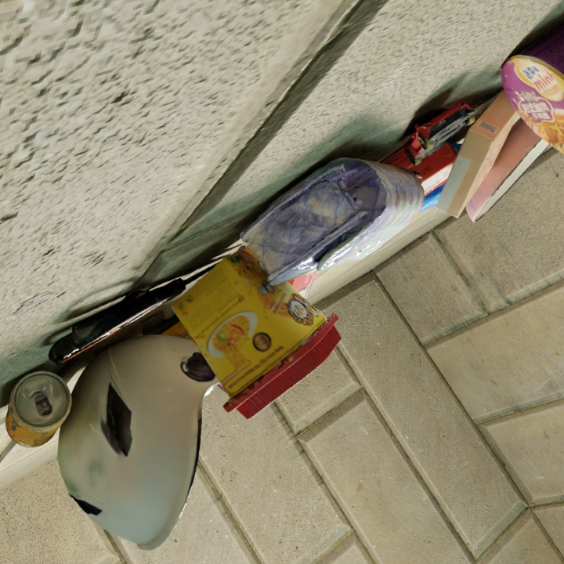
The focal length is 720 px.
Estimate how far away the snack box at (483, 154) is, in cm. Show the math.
Edges: (507, 98), (443, 211)
Actual size across the view ≈ 13.0 cm
Size in the image = √((507 − 443)² + (211 − 98)²) = 130 px
Depth = focal length × actual size ÷ size in the image = 720 × 13.0 ÷ 130 = 72.0 cm
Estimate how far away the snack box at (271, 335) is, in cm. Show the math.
Edges: (223, 389), (319, 311)
Actual size across the view ≈ 14.2 cm
Size in the image = √((319 − 223)² + (389 − 311)²) = 124 px
Depth = focal length × actual size ÷ size in the image = 720 × 14.2 ÷ 124 = 82.5 cm
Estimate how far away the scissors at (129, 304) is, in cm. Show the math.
Edges: (48, 356), (231, 251)
Actual size across the view ≈ 19.2 cm
Size in the image = √((231 − 48)² + (356 − 251)²) = 211 px
Depth = focal length × actual size ÷ size in the image = 720 × 19.2 ÷ 211 = 65.5 cm
